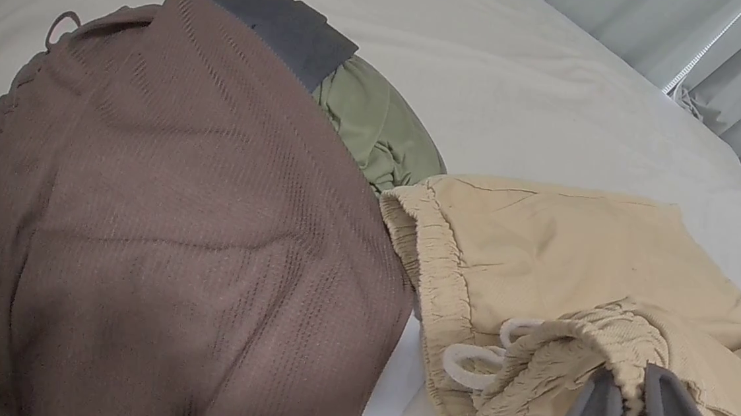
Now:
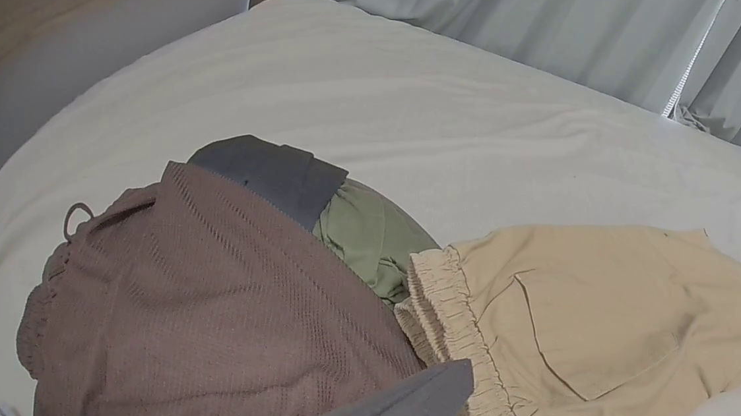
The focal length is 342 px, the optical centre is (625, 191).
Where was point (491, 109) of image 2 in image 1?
[507, 32]
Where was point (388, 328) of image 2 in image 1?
[371, 215]
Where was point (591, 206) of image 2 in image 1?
[584, 153]
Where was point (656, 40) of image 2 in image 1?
[679, 17]
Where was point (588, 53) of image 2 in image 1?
[609, 10]
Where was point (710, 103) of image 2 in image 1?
[711, 94]
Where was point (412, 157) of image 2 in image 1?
[422, 54]
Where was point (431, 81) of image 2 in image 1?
out of view
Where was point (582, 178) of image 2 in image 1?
[580, 125]
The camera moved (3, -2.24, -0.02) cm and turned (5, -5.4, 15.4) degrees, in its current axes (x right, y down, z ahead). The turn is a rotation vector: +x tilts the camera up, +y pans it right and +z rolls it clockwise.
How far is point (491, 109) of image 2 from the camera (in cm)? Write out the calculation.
Same point in image 1: (507, 32)
Lens distortion: too large to triangulate
Depth ≈ 63.0 cm
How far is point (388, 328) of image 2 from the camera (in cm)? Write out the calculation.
Same point in image 1: (371, 215)
Lens distortion: too large to triangulate
Depth ≈ 18.4 cm
